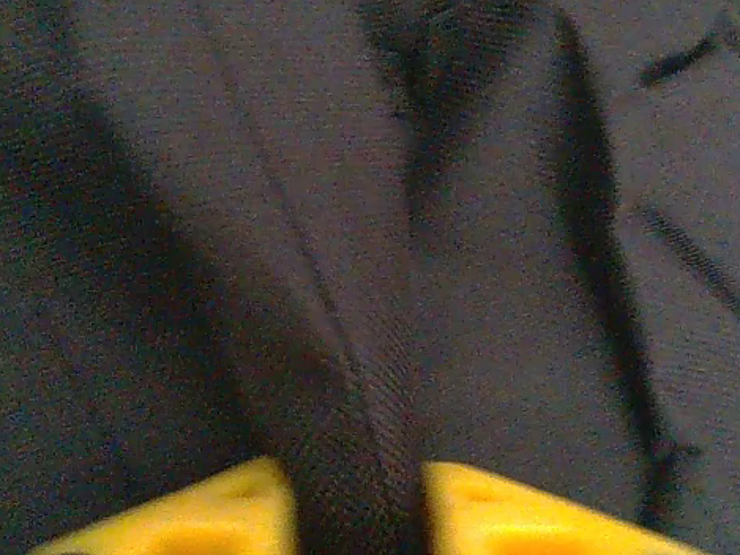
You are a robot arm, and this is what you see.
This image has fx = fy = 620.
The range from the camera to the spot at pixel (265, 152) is 7.8 cm.
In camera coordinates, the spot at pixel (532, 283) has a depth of 11.9 cm.
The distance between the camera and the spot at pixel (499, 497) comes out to 7.9 cm.
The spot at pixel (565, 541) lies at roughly 7.2 cm from the camera.
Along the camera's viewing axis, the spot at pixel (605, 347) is 12.1 cm out.
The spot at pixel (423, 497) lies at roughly 7.9 cm from the camera.
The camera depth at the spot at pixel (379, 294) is 8.1 cm.
